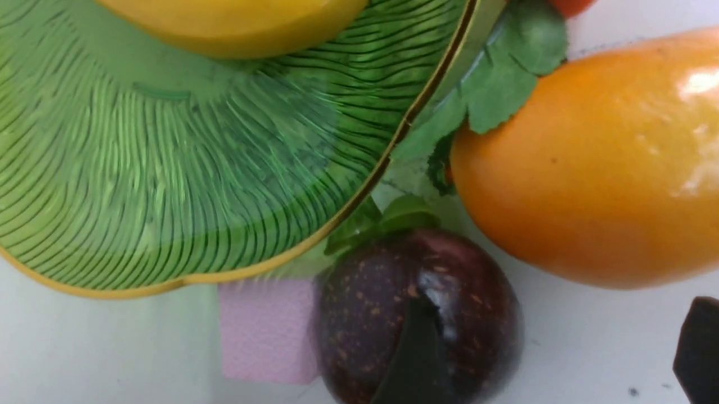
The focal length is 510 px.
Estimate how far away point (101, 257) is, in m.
0.20
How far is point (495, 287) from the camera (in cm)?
13.3
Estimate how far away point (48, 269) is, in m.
0.20
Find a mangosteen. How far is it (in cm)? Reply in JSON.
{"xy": [370, 313], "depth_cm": 13.2}
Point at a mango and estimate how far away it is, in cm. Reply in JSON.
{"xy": [590, 168], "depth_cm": 11.9}
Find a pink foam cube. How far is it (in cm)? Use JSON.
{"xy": [267, 331], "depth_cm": 17.3}
